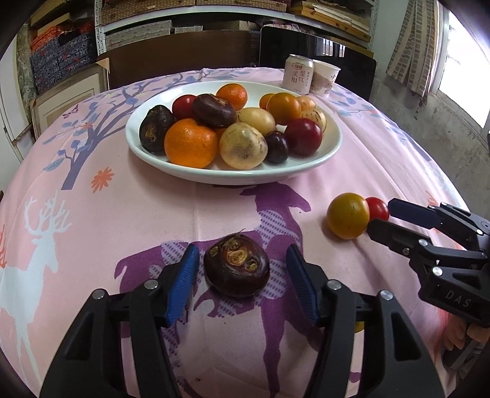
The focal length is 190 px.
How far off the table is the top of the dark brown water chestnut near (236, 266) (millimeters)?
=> 21 mm.
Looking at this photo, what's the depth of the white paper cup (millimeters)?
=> 322 mm.
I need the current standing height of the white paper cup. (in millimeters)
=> 79 mm.
